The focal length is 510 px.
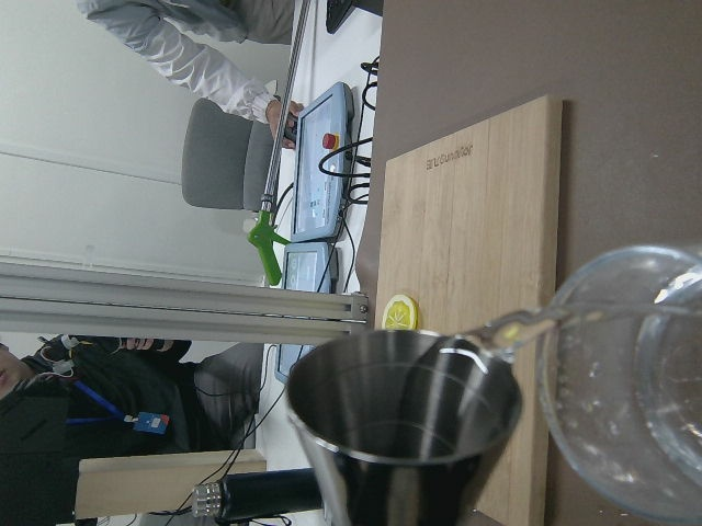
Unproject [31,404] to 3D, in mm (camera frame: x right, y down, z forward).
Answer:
(-625, 271, 992)

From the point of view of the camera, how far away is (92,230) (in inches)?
89.24

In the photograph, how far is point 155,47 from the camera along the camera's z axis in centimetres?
133.8

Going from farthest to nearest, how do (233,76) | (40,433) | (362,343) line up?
(233,76) → (40,433) → (362,343)

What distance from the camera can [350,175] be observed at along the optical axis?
0.77 metres

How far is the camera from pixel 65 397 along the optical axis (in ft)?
3.40

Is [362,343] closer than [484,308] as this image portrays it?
Yes

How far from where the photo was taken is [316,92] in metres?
1.15

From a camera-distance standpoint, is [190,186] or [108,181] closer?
[190,186]

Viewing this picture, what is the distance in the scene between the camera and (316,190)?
3.360ft

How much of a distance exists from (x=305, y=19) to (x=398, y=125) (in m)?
0.81

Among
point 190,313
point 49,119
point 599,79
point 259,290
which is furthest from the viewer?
point 49,119

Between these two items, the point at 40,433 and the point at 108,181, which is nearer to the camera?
the point at 40,433

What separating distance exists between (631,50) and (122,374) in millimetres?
1528

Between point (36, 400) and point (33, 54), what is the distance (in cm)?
179.8

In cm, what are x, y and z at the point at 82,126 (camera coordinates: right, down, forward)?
(-118.4, -61.6, 224.4)

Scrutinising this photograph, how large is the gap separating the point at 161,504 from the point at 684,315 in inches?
46.73

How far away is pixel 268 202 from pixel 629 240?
0.88m

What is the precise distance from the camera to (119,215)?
7.585 feet

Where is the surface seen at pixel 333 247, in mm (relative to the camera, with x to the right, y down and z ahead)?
(-32, -34, 917)

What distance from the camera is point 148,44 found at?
133.3 centimetres

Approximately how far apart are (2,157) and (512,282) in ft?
7.81

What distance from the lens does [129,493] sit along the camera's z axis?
1.07 metres
